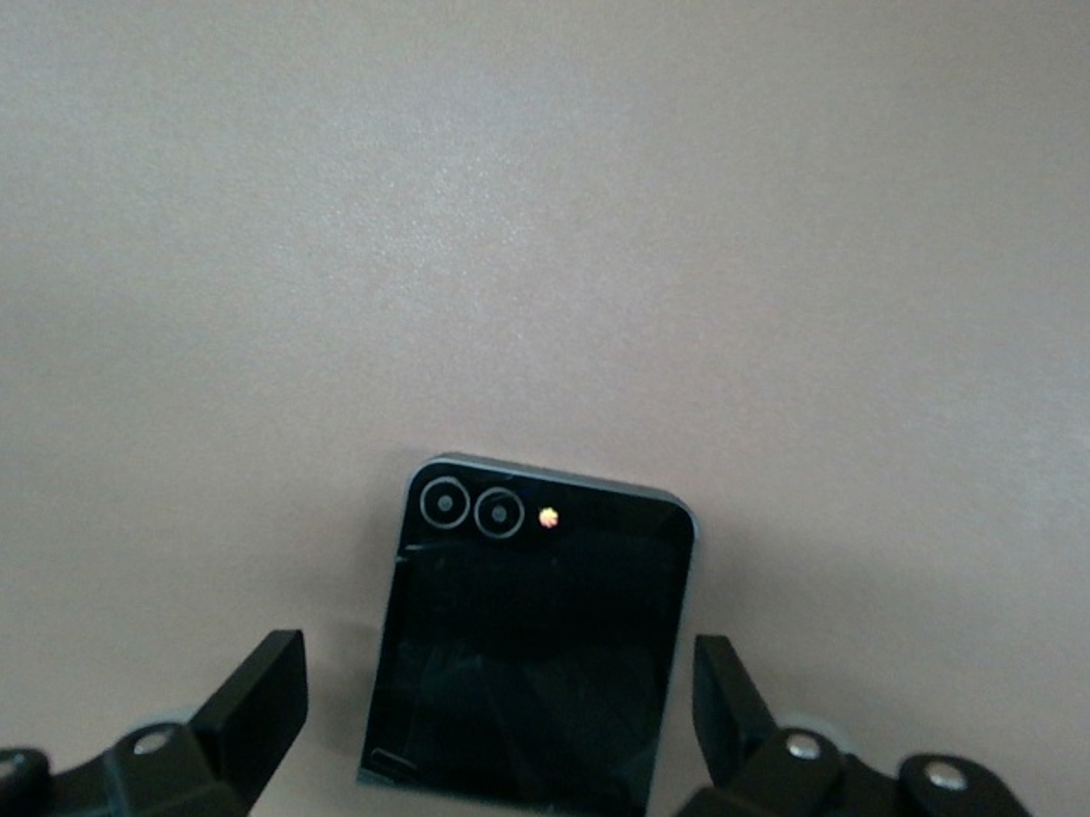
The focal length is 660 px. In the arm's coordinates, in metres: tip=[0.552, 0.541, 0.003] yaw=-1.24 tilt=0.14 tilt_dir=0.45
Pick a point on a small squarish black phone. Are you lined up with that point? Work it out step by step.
Small squarish black phone: pixel (537, 654)
Where the gripper would land: (505, 650)
Error right in the image ≈ 0.009 m
Error up in the image ≈ 0.001 m
Image right, in the arm's axes = (cos(yaw), sin(yaw)) = (cos(-1.24), sin(-1.24)) = (0.325, -0.946)
Image up, in the arm's axes = (-sin(yaw), cos(yaw)) = (0.946, 0.325)
Move = error right × image right + error up × image up = 0.009 × (0.325, -0.946) + 0.001 × (0.946, 0.325) = (0.004, -0.008) m
New position = tip + move = (0.552, 0.541) + (0.004, -0.008) = (0.556, 0.533) m
Distance to move = √(0.004² + (-0.008)²) = 0.009 m
Lined up (within 0.02 m)? 0.009 < 0.02, so yes
